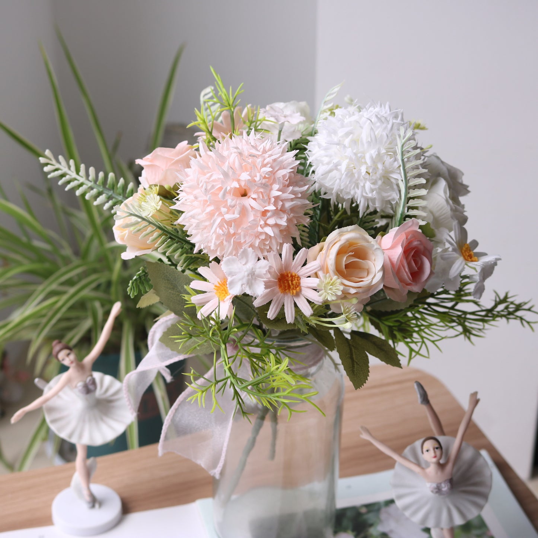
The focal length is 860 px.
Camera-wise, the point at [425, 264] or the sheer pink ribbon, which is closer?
the point at [425, 264]
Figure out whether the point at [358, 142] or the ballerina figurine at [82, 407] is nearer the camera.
the point at [358, 142]
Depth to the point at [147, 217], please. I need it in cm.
45.6cm
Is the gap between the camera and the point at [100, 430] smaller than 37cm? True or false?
false
